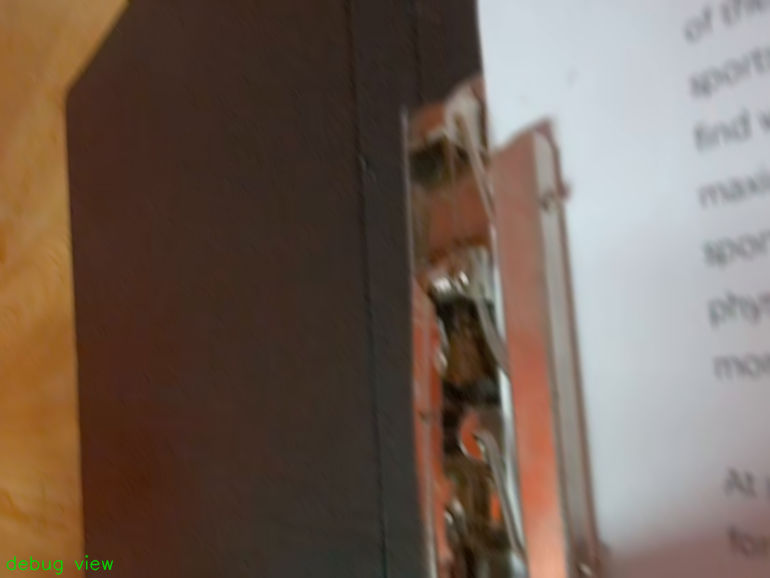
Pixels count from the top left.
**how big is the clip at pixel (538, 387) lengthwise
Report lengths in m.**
0.076 m

